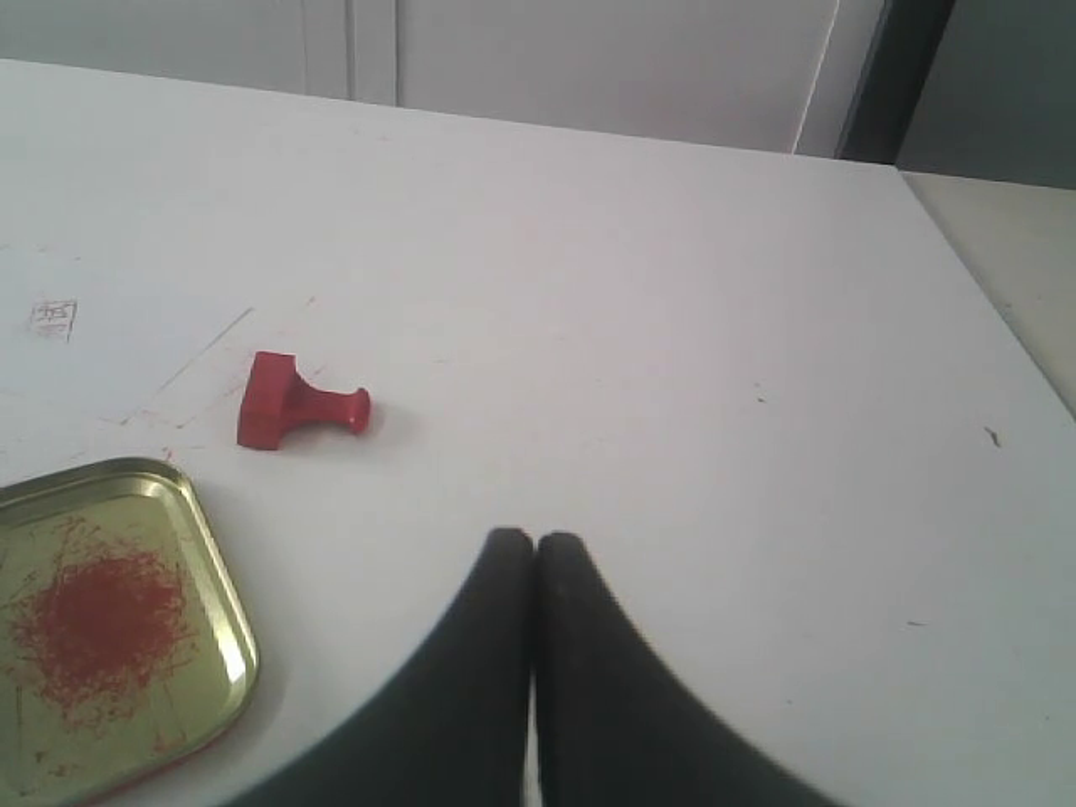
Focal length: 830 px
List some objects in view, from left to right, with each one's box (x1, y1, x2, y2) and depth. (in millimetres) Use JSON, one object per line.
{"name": "metal tray", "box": [0, 459, 257, 807], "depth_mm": 281}
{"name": "red stamp", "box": [29, 299, 77, 341], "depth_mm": 421}

